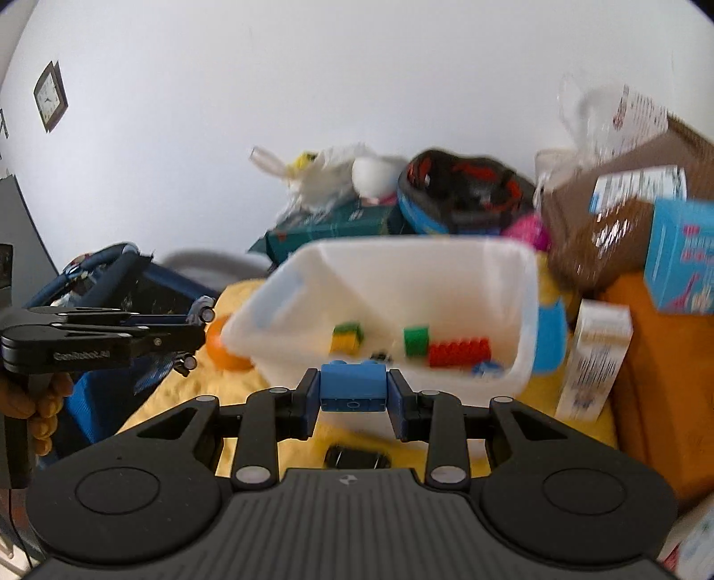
(1) distance from camera to the red brick @ (460, 353) (mm)? No need to be exact.
Solution: 373 mm
(2) How long would a straight line from the surface at (559, 122) to the blue bag @ (103, 286) be (mm)? No need to be exact.
Solution: 997 mm
(3) For this image, determine the depth of the green brick @ (416, 340). I need it in mm. No need to be exact.
Solution: 392 mm
